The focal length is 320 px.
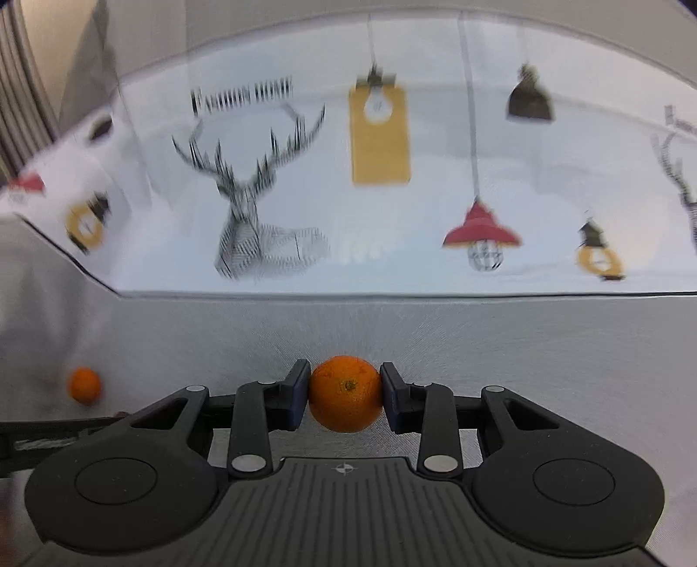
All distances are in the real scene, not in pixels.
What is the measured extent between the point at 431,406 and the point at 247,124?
1.190 ft

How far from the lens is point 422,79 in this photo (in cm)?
28.0

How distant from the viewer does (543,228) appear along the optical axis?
0.950 feet

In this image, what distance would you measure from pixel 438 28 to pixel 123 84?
398 millimetres

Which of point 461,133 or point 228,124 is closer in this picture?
point 461,133

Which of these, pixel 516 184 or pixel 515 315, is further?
pixel 516 184

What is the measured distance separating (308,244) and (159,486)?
0.293 meters

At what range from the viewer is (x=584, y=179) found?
276 millimetres

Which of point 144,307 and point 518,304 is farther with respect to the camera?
point 144,307

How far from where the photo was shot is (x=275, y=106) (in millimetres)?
320

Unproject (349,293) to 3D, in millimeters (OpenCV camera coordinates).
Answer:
(3, 1, 288)

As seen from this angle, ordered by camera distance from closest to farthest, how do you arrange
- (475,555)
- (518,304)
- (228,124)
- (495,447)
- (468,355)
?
(475,555) → (495,447) → (468,355) → (518,304) → (228,124)

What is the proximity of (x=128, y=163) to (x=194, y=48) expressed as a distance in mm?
178

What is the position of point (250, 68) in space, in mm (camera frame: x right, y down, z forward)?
(-109, -255, 296)

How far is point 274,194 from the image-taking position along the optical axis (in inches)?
13.47

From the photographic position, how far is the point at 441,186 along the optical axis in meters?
0.310

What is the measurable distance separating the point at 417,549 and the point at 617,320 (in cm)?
30.5

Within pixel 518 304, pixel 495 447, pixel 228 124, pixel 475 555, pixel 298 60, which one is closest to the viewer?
pixel 475 555

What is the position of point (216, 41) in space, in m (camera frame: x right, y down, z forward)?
(-0.152, -0.295, 0.276)

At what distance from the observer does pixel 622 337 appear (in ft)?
0.694

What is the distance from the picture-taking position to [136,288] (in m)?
0.327

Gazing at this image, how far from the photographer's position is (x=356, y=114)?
0.309 metres

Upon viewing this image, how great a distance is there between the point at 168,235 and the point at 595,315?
18.87 inches
